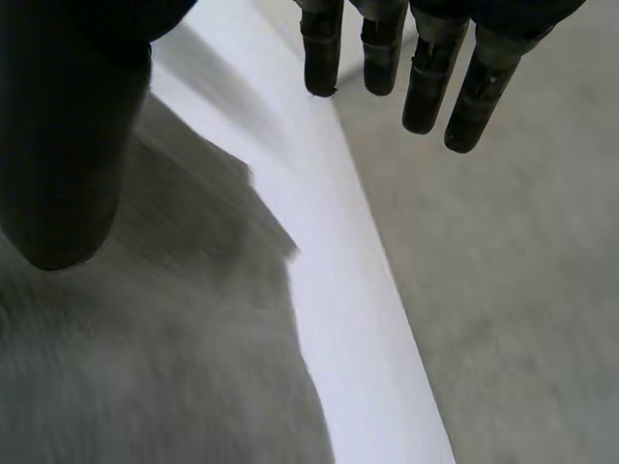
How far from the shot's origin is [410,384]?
1.780 ft

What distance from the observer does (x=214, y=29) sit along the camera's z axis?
0.45 meters

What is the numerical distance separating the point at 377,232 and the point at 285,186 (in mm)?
328

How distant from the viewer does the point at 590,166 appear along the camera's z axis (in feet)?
1.90

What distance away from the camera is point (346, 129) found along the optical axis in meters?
0.83

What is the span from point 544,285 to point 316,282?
0.38 metres

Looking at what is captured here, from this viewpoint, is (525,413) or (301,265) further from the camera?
(525,413)

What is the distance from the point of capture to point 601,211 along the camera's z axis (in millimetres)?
558

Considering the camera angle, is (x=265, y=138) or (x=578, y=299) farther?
(x=578, y=299)

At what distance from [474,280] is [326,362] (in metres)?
0.37

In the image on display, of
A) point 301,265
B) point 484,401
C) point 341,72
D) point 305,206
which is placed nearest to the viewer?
point 301,265

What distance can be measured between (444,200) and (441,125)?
0.15 metres

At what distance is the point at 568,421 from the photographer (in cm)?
51.6

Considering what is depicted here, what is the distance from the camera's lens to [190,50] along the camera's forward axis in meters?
0.38

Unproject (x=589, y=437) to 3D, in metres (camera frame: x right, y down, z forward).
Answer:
(0.376, 0.277, 0.502)

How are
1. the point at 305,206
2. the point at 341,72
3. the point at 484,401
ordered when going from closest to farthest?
the point at 305,206 < the point at 484,401 < the point at 341,72

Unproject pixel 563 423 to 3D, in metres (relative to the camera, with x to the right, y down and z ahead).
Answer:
(0.353, 0.268, 0.518)

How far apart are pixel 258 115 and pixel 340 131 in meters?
0.38

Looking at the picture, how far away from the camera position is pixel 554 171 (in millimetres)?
604

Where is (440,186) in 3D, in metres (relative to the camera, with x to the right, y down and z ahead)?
(0.245, -0.078, 0.694)

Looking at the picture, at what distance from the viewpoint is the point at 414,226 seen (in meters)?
0.70

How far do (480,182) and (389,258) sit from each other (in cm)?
20.7
